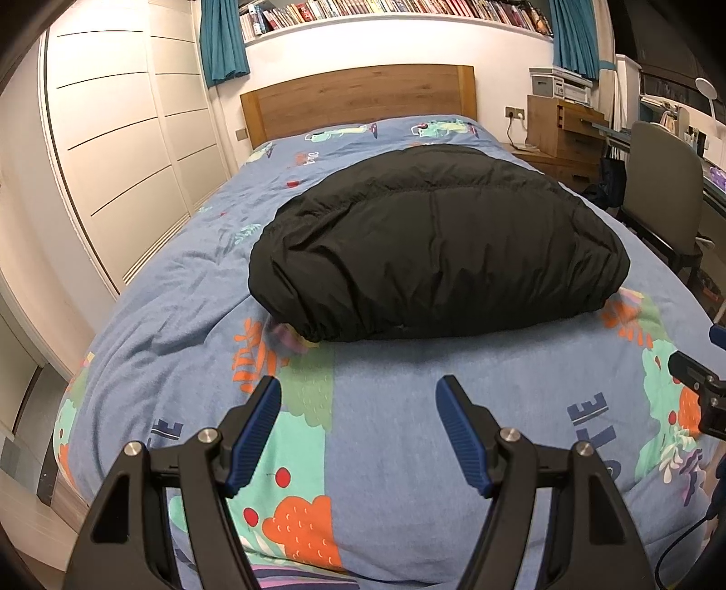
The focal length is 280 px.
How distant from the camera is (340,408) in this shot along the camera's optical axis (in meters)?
0.29

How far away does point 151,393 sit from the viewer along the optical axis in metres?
0.31

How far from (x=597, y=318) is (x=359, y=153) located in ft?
3.63

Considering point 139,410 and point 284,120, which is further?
point 284,120

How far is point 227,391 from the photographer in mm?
319

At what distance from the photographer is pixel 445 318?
0.952 ft

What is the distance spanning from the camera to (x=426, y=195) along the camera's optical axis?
307 mm

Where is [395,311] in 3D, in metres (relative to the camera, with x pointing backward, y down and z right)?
(-0.289, 0.006, 0.038)

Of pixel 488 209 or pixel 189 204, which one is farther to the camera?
pixel 189 204

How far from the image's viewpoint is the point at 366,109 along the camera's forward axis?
1470mm

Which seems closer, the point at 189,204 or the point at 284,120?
the point at 189,204

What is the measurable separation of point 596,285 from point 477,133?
132.4 cm

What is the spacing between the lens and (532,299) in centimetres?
26.9

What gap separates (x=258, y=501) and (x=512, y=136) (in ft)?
7.61

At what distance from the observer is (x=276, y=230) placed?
35.9 centimetres

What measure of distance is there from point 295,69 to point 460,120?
110.7 cm

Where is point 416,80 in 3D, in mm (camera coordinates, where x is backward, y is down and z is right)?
(-1325, -1438, 369)

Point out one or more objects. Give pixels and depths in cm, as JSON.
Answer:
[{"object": "blue patterned bed cover", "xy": [386, 409], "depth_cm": 28.0}]
